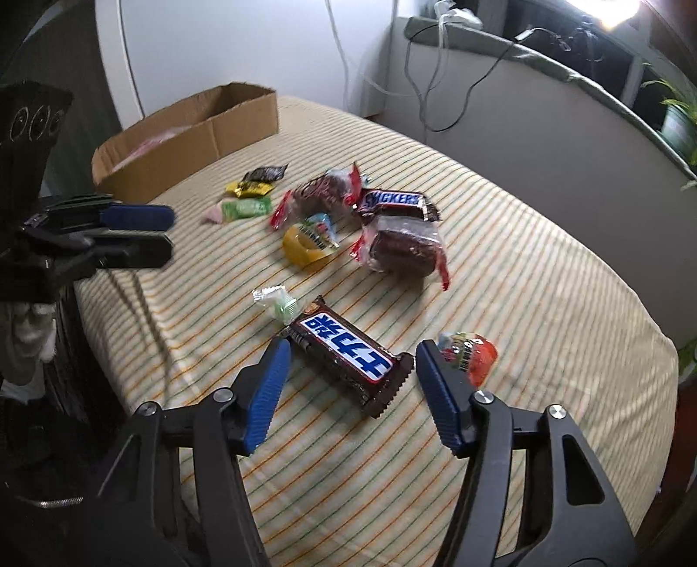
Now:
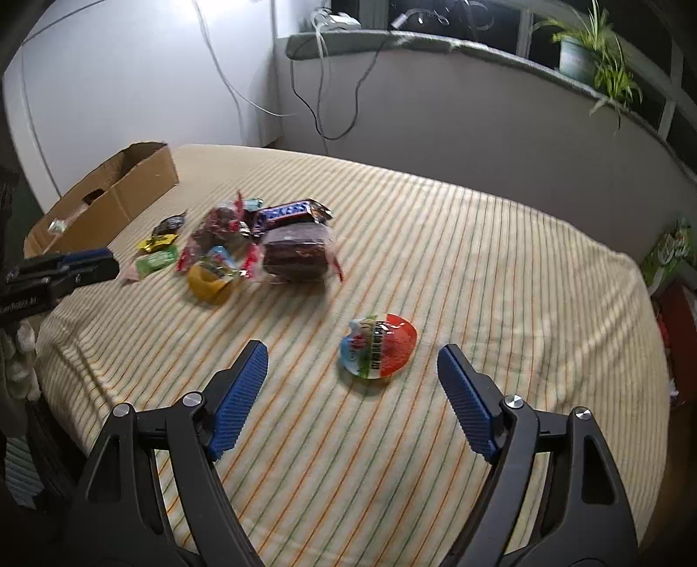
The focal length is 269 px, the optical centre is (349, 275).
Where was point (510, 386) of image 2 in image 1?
hidden
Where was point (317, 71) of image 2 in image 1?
[434, 60]
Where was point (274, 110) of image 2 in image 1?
[381, 85]
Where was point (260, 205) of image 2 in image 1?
[368, 183]
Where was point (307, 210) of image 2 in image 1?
[419, 205]
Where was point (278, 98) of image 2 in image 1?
[387, 74]
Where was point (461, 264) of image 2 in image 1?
[545, 304]
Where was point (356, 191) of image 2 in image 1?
[464, 198]
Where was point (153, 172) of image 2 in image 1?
[255, 115]
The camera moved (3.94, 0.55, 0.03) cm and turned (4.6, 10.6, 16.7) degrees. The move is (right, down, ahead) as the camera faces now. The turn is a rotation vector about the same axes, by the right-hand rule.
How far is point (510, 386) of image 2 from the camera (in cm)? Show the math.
Same point in image 1: hidden, so can't triangulate
Depth ≈ 14.0 cm
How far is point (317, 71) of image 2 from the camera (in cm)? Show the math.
Same point in image 1: (434, 60)
Lens distortion: too large to triangulate
Depth ≈ 52.8 cm
